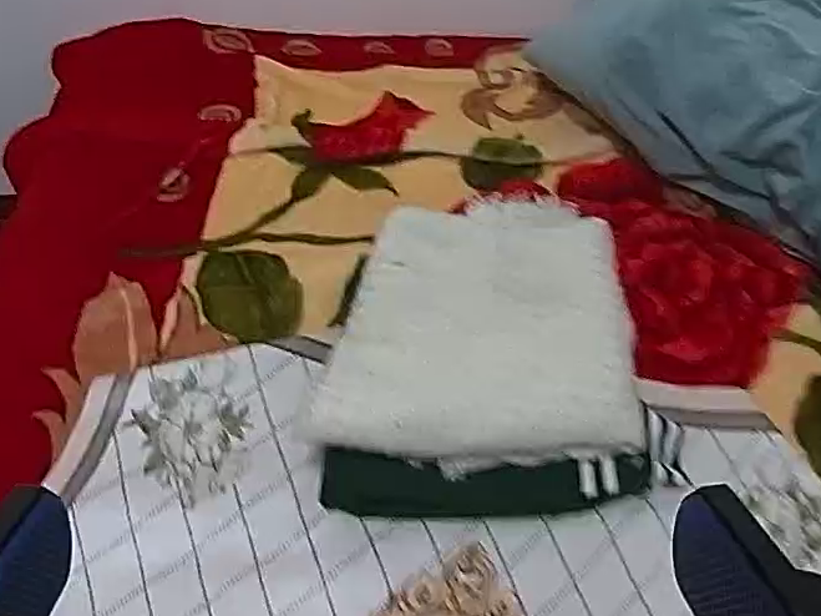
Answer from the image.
<question>In this picture, how far from the camera is the red rose-patterned blanket at (x=206, y=181), in millimeters? No need to be exact. Number only.</question>
<answer>1010</answer>
<question>Does the fluffy white garment at (x=488, y=327) measure wider than 450 mm across? (yes/no)</question>
<answer>No</answer>
<question>Along the viewing direction, how far away is the fluffy white garment at (x=488, y=327), in millimeters? No need to be exact. Number only.</question>
<answer>655</answer>
